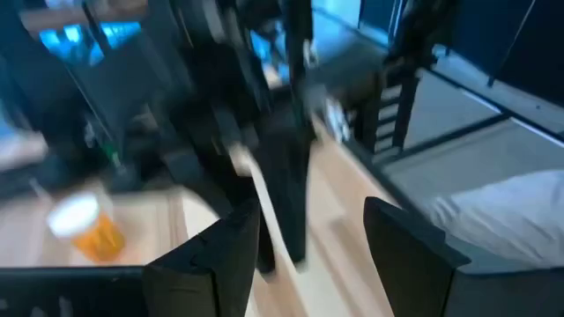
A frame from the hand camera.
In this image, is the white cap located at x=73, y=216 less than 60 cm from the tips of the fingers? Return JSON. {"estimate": true}
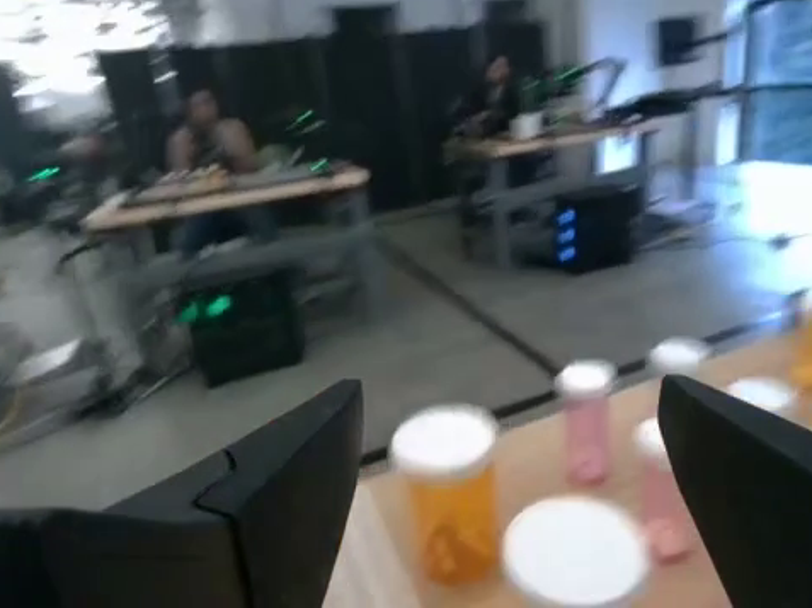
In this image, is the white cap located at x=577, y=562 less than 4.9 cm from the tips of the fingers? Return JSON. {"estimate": false}
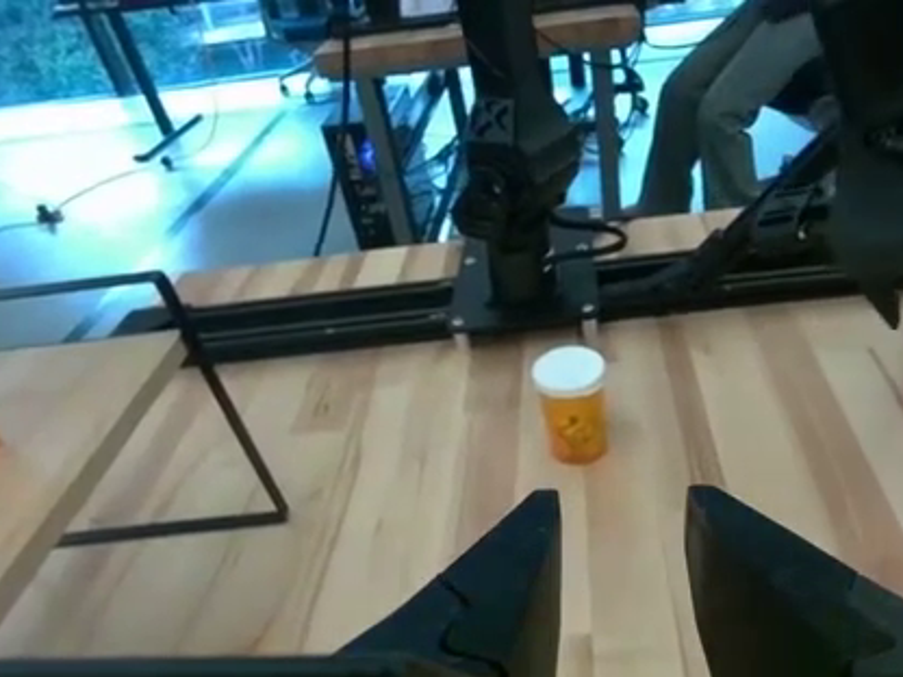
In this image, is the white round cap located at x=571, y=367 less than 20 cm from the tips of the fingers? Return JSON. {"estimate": false}
